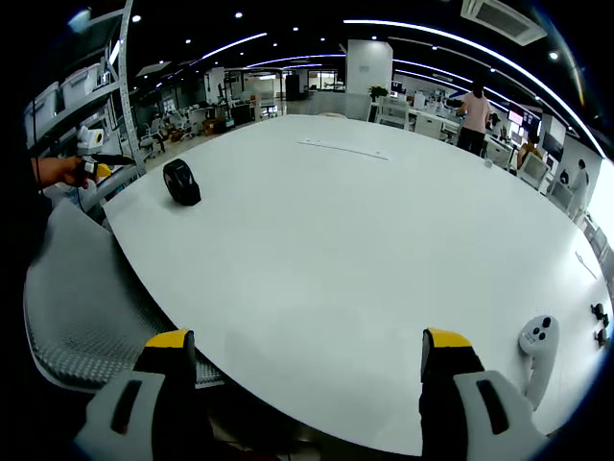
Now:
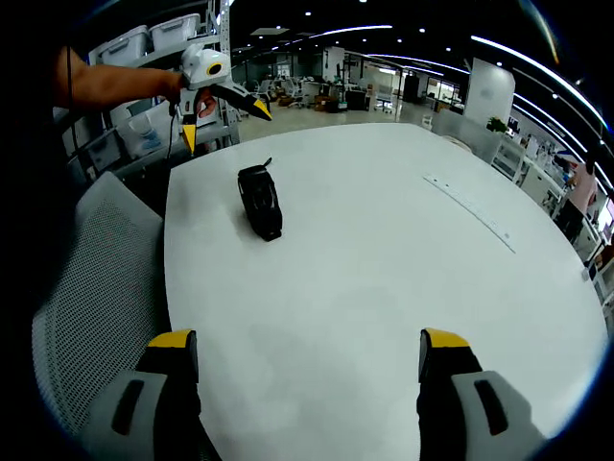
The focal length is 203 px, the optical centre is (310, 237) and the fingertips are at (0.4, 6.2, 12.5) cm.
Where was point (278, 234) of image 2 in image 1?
[200, 199]
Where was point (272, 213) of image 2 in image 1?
[192, 187]
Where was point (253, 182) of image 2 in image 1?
[174, 166]
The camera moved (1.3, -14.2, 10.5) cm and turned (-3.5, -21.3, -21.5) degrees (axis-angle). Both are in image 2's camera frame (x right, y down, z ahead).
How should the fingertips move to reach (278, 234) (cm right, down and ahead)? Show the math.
Match in image 1: (200, 199)
Lens distortion: too large to triangulate
Depth: about 28.9 cm
Right of the camera = (x - centre x) * depth / focal length = (278 - 310) * 28.9 / 203 = -4.6 cm
Down from the camera = (y - centre y) * depth / focal length = (234 - 237) * 28.9 / 203 = -0.4 cm
From the fingertips = (right, down, depth) - fingertips = (-4.6, -0.4, 28.9) - (0.4, 6.2, 12.5) = (-5.0, -6.6, 16.4) cm
Between the fingers? no
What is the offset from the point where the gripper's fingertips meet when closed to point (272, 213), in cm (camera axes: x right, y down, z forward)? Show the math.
Match in image 1: (192, 187)
Lens distortion: too large to triangulate
Depth: about 27.3 cm
Right of the camera = (x - centre x) * depth / focal length = (272 - 310) * 27.3 / 203 = -5.1 cm
Down from the camera = (y - centre y) * depth / focal length = (213 - 237) * 27.3 / 203 = -3.2 cm
From the fingertips = (right, down, depth) - fingertips = (-5.1, -3.2, 27.3) - (0.4, 6.2, 12.5) = (-5.5, -9.4, 14.8) cm
Between the fingers? no
